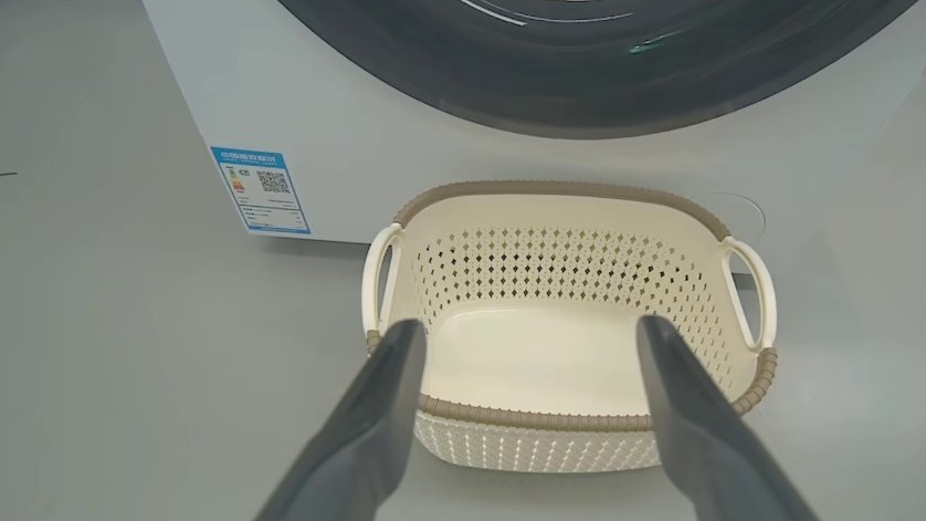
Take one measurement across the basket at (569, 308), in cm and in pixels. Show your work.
Real size ≈ 19.3 cm
Endpoints: (569, 184), (569, 471)
Apparent size = 471 − 184 = 287 px
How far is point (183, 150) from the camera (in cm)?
53.9
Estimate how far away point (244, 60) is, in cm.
33.1
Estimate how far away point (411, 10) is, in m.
0.28
